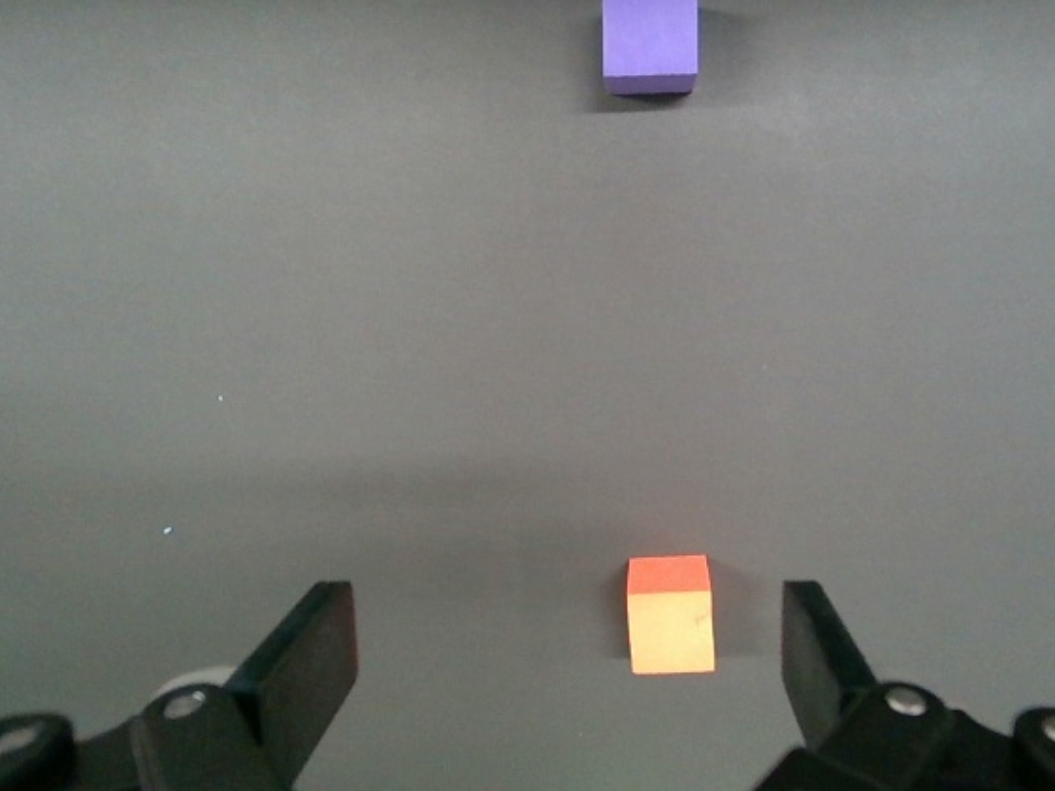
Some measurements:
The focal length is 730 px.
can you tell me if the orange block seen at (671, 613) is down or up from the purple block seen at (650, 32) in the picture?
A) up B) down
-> B
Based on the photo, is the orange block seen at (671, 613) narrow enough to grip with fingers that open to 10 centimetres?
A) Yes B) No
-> A
